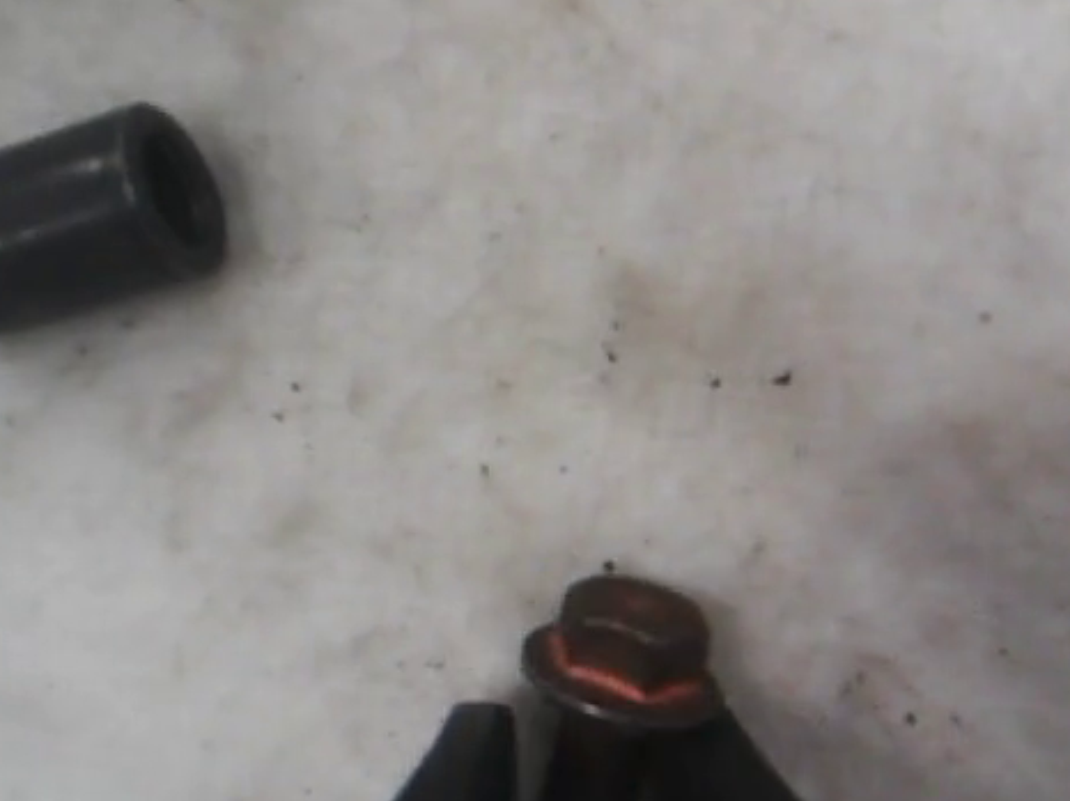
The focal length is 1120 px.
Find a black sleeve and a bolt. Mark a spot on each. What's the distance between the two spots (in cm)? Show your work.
Black sleeve: pixel (42, 228), depth ≈ 10.9 cm
Bolt: pixel (618, 646), depth ≈ 10.7 cm
Gap across the image ≈ 6.8 cm
Depth gap = 10.9 − 10.7 = 0.2 cm
Distance = √(gap across the image² + depth gap²) = √(6.8² + 0.2²) = 6.8 cm
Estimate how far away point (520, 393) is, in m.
0.119
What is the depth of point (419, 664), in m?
0.125
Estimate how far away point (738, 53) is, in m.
0.110
